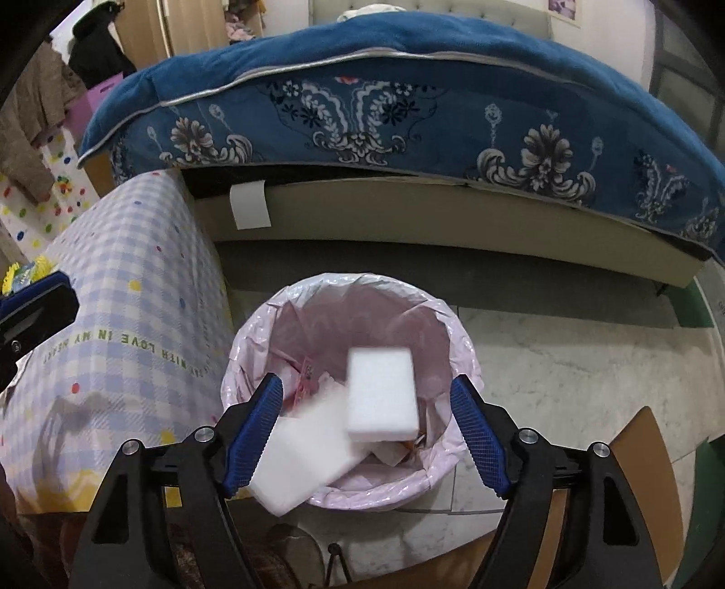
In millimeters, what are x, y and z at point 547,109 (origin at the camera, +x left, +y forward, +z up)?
(-254, 254, 278)

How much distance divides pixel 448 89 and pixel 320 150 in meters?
0.21

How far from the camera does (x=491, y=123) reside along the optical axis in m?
0.30

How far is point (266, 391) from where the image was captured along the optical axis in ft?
0.33

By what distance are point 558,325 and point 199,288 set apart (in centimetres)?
77.5

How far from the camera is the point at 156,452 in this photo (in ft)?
0.20

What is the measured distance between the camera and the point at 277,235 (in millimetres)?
574

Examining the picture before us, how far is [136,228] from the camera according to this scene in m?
0.25

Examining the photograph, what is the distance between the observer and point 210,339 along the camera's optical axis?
33.4cm

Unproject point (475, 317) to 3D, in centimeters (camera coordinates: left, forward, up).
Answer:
(-25.5, 61.7, -2.1)

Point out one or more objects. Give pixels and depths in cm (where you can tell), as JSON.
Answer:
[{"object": "blue-checked cloth", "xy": [136, 295], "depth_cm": 20.4}, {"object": "pale pink liner", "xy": [254, 335], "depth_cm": 30.5}, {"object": "white foam block", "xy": [383, 394]}, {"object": "blue quilt", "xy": [363, 91], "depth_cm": 29.4}]

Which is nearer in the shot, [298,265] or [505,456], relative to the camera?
[505,456]

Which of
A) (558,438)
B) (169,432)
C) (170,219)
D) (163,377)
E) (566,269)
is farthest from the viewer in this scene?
(566,269)

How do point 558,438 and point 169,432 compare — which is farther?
point 558,438

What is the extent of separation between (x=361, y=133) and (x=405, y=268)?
1.325 ft

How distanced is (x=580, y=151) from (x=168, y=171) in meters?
0.71

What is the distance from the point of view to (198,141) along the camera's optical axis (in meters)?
0.37

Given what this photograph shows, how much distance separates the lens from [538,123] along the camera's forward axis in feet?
0.91
